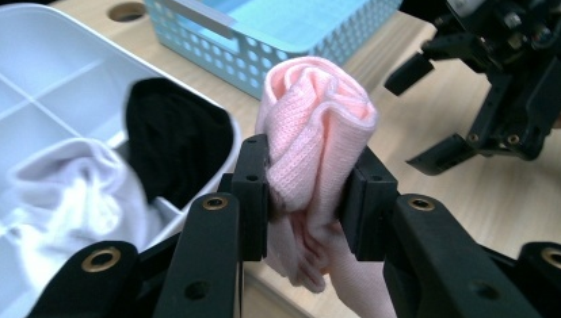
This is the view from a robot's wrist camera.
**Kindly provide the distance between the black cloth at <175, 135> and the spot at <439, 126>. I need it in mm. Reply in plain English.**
A string stretched from the black cloth at <175, 135> to the spot at <439, 126> would measure 257 mm.

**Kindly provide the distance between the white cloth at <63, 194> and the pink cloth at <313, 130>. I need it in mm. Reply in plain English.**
A string stretched from the white cloth at <63, 194> to the pink cloth at <313, 130> would measure 136 mm.

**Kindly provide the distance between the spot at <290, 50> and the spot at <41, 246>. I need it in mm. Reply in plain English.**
A string stretched from the spot at <290, 50> to the spot at <41, 246> would measure 188 mm.

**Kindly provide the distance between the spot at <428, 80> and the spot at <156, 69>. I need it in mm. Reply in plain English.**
A string stretched from the spot at <428, 80> to the spot at <156, 69> would measure 291 mm.

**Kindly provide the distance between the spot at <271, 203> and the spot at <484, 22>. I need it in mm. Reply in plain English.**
A string stretched from the spot at <271, 203> to the spot at <484, 22> would measure 185 mm.

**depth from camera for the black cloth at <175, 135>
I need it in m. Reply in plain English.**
From the viewpoint of this photo, the black cloth at <175, 135> is 0.166 m away.

